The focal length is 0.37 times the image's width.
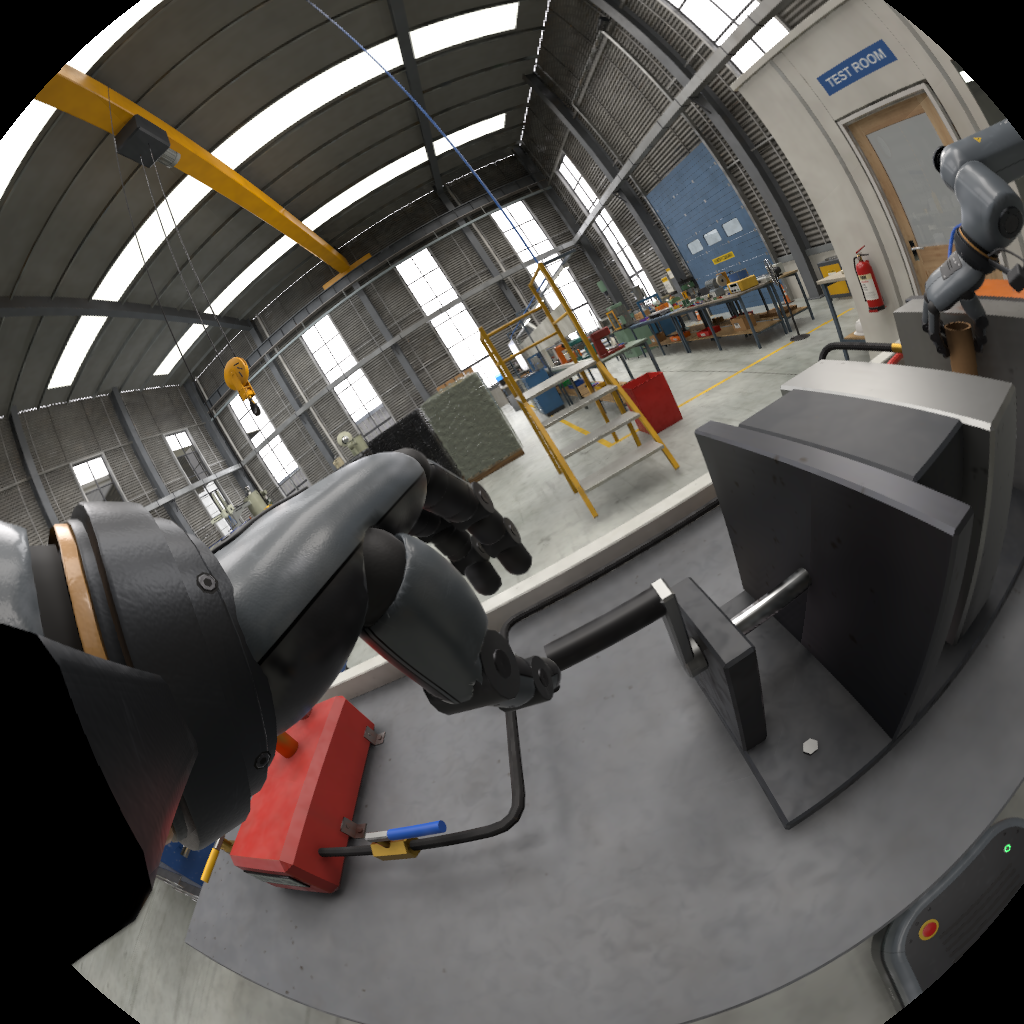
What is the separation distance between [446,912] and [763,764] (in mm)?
413

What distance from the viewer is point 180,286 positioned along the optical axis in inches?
317.68

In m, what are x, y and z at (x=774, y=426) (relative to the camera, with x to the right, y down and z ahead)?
(0.251, -0.082, 0.299)

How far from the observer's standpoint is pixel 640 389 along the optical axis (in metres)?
3.555

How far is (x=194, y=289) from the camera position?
877.8cm

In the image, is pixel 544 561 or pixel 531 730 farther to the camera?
pixel 544 561

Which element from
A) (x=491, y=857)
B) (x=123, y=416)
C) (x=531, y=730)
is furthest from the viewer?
(x=123, y=416)

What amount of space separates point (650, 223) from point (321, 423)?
16000 mm

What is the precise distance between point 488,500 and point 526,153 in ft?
66.687

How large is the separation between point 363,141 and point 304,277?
825.3 cm

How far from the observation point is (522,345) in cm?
881.6

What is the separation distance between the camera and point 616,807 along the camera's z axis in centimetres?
34.0

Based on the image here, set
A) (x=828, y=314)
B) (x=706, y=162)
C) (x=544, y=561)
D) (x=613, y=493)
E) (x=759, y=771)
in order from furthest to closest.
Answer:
1. (x=706, y=162)
2. (x=828, y=314)
3. (x=613, y=493)
4. (x=544, y=561)
5. (x=759, y=771)

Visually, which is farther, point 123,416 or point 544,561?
point 123,416

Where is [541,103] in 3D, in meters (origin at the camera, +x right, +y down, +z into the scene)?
(1.083, -14.996, 8.148)

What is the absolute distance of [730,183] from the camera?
5215 mm

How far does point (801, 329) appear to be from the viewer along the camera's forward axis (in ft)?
13.409

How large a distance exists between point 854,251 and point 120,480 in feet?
62.179

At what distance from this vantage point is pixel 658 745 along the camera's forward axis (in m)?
0.386

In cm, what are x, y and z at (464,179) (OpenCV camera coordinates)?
(-222.1, -1554.7, 1295.8)

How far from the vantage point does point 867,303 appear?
5.800 ft

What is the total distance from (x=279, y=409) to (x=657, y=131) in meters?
18.725

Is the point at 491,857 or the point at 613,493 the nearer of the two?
the point at 491,857
